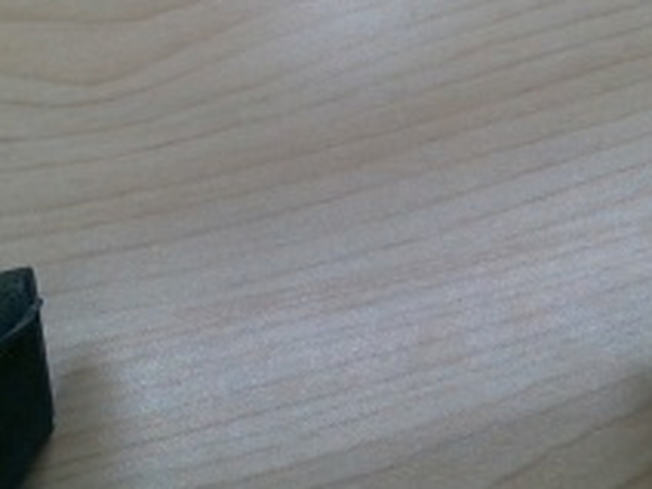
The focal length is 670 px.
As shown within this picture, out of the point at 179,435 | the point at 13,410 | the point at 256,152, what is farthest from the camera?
the point at 256,152

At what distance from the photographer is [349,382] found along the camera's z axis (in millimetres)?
100

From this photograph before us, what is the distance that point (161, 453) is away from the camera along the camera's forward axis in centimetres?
9.5

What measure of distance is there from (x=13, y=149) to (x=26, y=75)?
0.016 m

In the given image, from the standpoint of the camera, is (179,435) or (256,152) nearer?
(179,435)

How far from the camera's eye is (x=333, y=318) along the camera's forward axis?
10.5 centimetres

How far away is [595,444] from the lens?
0.317 ft

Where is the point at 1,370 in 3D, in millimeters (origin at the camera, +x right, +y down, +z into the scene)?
(-36, 14, 72)

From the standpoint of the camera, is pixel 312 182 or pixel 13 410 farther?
pixel 312 182

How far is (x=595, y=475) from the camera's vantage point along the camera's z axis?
0.095 m

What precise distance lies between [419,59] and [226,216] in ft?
0.157

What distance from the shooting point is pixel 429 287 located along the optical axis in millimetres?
107

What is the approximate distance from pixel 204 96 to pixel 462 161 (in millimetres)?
48

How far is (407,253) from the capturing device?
11.0 cm

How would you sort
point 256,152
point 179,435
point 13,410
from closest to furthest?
point 13,410 → point 179,435 → point 256,152

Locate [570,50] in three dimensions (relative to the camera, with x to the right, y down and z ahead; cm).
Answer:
(4.6, -3.6, 12.9)

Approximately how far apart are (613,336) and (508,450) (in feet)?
0.083

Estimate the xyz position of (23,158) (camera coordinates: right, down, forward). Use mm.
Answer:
(-53, -15, 117)

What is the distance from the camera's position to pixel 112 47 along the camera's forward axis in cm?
12.8

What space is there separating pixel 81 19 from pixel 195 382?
77 mm

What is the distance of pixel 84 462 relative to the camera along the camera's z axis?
0.309ft

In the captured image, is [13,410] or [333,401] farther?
[333,401]

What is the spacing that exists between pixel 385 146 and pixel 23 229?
2.50 inches
